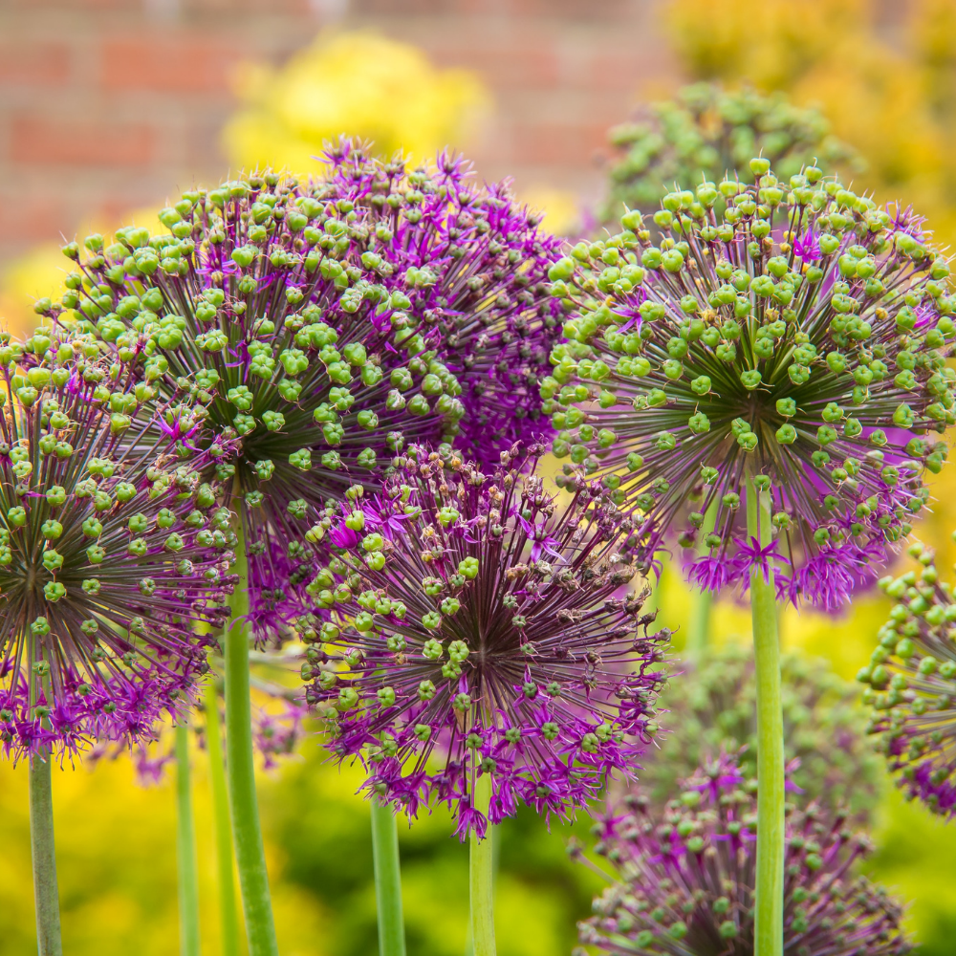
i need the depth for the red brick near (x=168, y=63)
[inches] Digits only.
105.7
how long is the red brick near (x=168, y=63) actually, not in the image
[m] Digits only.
0.210
